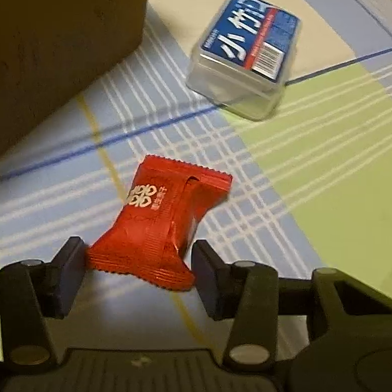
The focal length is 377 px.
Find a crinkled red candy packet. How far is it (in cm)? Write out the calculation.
Position in the image: (162, 225)
Edges: (137, 277), (182, 161)
Size in pixels = sqrt((182 - 137)^2 + (277 - 161)^2) = 124 px
Actual size ≈ 5.5 cm
Depth = focal length * actual size / size in pixels = 377 * 5.5 / 124 = 16.7 cm
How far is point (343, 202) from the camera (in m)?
0.195
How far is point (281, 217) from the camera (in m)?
0.188
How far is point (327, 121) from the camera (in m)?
0.227
